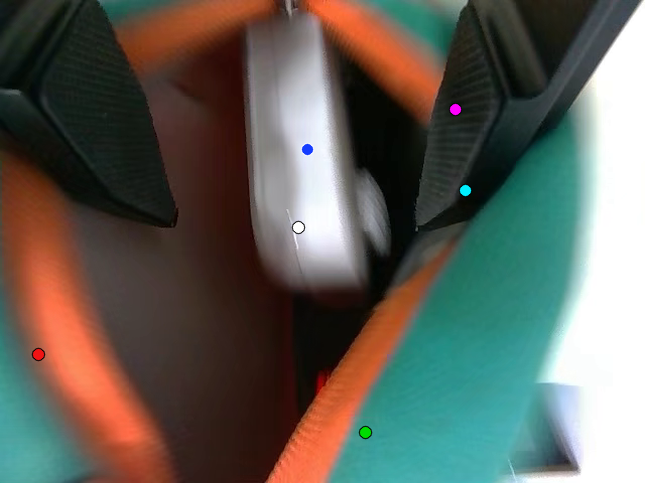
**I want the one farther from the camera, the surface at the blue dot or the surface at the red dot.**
The surface at the blue dot sits farther back.

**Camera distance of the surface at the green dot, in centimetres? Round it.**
Depth: 7 cm.

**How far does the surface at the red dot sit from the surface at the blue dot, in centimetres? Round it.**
Looks like 8 cm.

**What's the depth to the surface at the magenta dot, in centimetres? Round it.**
It's about 7 cm away.

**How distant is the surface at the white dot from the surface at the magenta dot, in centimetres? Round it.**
6 cm

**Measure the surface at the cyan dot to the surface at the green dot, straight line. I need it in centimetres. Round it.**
About 5 cm, straight-line.

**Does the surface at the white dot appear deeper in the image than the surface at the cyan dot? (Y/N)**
Y.

